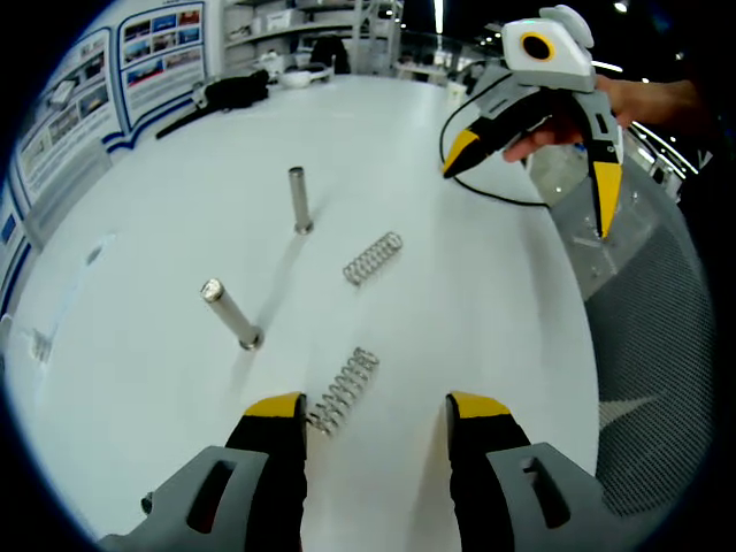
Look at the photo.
<question>Give me the range from the camera to the surface at (x=429, y=309). Tell me briefly.</question>
<answer>Roughly 6.4 inches.</answer>
<question>The surface at (x=324, y=109) is it farther from camera than the surface at (x=220, y=156)? Yes or no?</question>
<answer>Yes</answer>
<question>Could you estimate how far the surface at (x=320, y=395) is from the camera? Tell me briefly.</question>
<answer>Estimated at 4.9 inches.</answer>
<question>How far from the camera would you say the surface at (x=523, y=136) is? Tell me briefly.</question>
<answer>Estimated at 6.3 inches.</answer>
<question>Based on this photo, what's the distance between the surface at (x=324, y=109) and the surface at (x=220, y=156)? Tell me briefly.</question>
<answer>Close to 11.4 inches.</answer>
<question>The surface at (x=337, y=136) is how far from the camera? Tell me briefly.</question>
<answer>13.4 inches or so.</answer>
<question>Range to the surface at (x=285, y=335)? Tell me briefly.</question>
<answer>The depth is 5.7 inches.</answer>
